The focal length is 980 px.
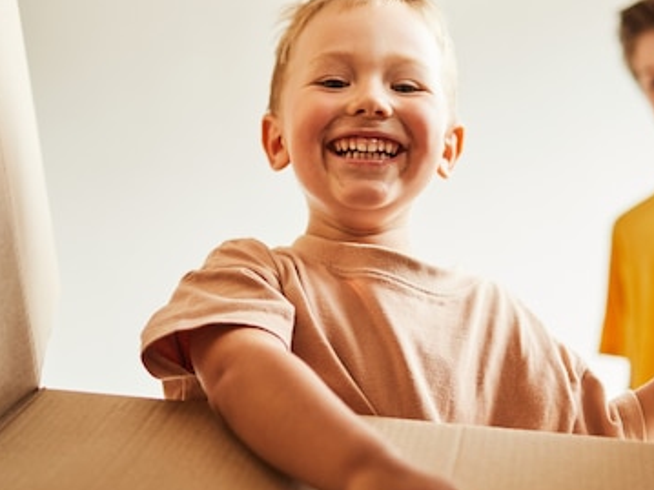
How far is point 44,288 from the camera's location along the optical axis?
0.68 m

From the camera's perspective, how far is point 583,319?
2.28 metres

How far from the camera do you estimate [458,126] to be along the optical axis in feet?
3.17

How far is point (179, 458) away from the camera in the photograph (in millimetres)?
512

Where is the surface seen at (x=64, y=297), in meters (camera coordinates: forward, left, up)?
(2.36, 0.61, -0.12)

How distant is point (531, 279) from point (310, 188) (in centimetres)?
158

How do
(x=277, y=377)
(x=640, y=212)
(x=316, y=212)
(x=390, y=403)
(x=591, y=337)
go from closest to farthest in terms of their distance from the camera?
(x=277, y=377), (x=390, y=403), (x=316, y=212), (x=640, y=212), (x=591, y=337)

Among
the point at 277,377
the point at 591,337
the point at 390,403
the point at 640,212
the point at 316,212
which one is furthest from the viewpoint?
the point at 591,337

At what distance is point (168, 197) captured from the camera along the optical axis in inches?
92.6

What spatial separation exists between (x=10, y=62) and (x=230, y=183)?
1.69 metres

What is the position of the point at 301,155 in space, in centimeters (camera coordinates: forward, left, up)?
(79, 2, 7)

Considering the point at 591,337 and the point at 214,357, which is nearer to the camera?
the point at 214,357

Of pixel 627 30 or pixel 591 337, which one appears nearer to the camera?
pixel 627 30

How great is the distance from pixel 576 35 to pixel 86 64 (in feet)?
3.90

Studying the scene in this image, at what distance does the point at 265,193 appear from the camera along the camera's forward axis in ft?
7.64

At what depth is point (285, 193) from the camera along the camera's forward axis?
233 centimetres

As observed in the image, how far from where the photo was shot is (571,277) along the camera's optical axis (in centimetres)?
229

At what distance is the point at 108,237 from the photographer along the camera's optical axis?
2.36 meters

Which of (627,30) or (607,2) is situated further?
(607,2)

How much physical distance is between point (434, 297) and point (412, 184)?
10 cm

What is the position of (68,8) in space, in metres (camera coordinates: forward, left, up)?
(2.44, 0.63, 0.58)

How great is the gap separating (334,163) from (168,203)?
162 centimetres

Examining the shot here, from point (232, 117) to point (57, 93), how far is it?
423 millimetres
